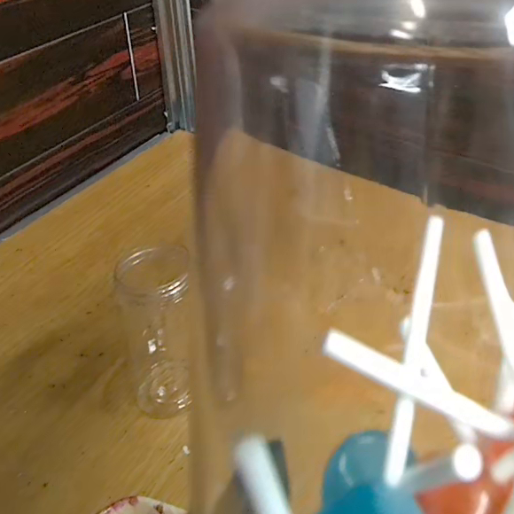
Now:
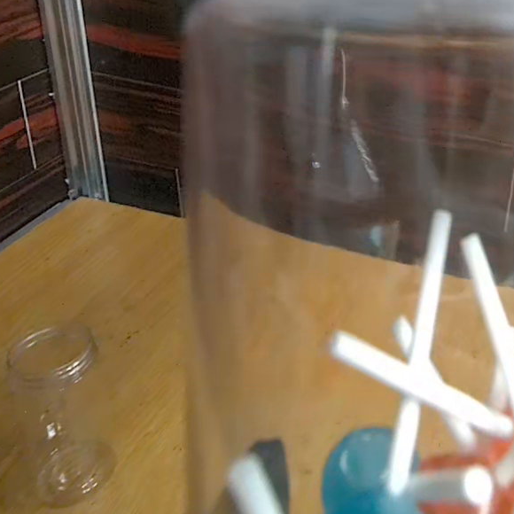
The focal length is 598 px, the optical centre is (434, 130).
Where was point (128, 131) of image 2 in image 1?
hidden
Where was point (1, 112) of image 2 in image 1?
[109, 43]
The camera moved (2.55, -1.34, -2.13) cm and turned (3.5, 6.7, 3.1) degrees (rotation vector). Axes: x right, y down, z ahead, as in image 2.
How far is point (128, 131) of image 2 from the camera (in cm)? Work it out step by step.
In image 1: hidden, so can't triangulate
Depth ≈ 78.6 cm
